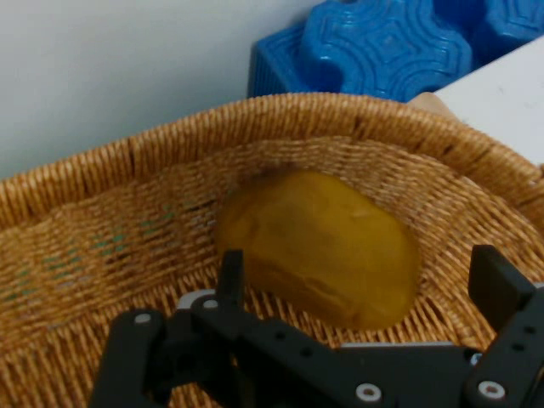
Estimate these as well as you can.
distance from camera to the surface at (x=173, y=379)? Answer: approx. 134 mm
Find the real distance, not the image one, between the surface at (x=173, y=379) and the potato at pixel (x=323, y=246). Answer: approx. 96 mm
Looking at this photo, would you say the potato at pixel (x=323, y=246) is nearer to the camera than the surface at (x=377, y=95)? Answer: yes
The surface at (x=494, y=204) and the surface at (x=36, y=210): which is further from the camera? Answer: the surface at (x=494, y=204)
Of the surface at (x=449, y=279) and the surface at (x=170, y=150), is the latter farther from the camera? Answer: no
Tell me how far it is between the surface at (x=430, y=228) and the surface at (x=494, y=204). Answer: approx. 32 mm
